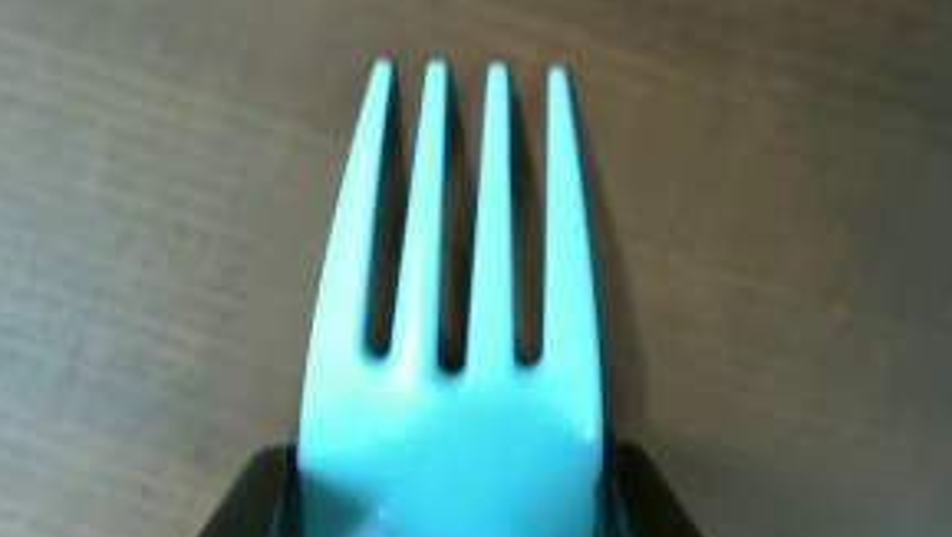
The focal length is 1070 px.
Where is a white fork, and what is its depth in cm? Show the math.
Location: (446, 459)
Edge pixels: (304, 385), (601, 385)
Span in the image = 601 − 304 = 297 px
Physical span ≈ 2.4 cm
Depth = focal length × physical span / span in the image = 1070 × 2.4 / 297 = 8.6 cm
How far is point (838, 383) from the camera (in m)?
0.097
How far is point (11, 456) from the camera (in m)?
0.103
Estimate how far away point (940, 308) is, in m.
0.095
